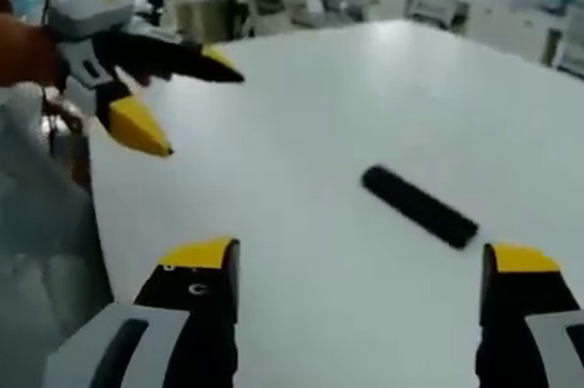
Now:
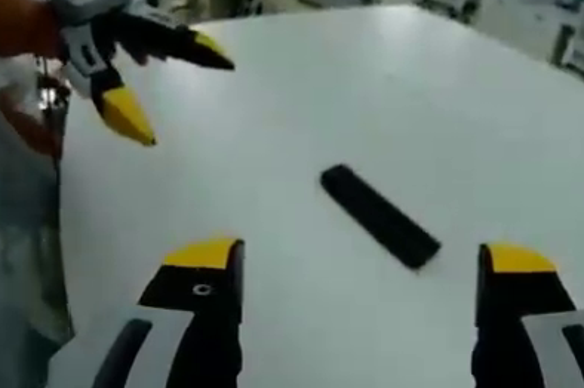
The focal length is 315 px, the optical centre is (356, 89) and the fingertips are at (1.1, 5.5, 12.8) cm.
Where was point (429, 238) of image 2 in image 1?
[468, 222]
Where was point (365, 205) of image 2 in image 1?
[406, 198]
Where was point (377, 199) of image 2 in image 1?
[416, 192]
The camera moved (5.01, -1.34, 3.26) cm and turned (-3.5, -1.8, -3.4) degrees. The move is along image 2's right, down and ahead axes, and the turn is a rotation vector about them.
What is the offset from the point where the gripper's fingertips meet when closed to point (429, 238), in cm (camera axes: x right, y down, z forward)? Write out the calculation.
Match in image 1: (468, 222)
Lens distortion: too large to triangulate
Depth: about 27.4 cm
Right of the camera: about 7.0 cm
Down from the camera: about 14.4 cm
From the fingertips = (right, down, depth) - fingertips = (7.0, 14.4, 27.4) - (1.1, 5.5, 12.8) = (5.9, 8.9, 14.6) cm
Between the fingers? no
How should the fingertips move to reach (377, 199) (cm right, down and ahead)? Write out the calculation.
Match in image 1: (416, 192)
Lens distortion: small
With the camera's turn undone = (416, 192) rotated by (3.5, 1.8, 3.4) degrees = (420, 175)
Disparity in x = 420 - 377 = 43 px
Pixels from centre = 420 - 356 = 64 px
Depth = (focal length * move right - pixels from centre * move ahead) / disparity = (315 * 5.01 - 64 * 3.26) / 43 = (1578.15 - 208.64) / 43 = 1369.51 / 43 = 31.8 cm
Right of the camera: about 2.1 cm
Down from the camera: about 11.6 cm
From the fingertips = (right, down, depth) - fingertips = (2.1, 11.6, 31.8) - (1.1, 5.5, 12.8) = (1.0, 6.1, 19.0) cm
Between the fingers? no
